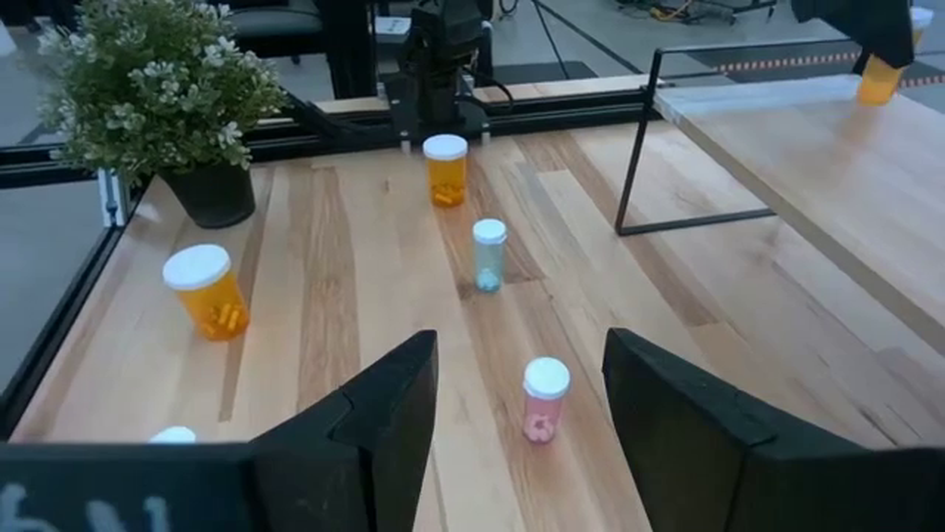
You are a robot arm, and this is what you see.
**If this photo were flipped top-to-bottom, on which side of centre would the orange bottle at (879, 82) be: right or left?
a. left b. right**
b.

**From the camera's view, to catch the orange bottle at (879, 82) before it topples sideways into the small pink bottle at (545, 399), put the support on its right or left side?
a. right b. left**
b.

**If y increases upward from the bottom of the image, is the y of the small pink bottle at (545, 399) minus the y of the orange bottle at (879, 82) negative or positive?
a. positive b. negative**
b.

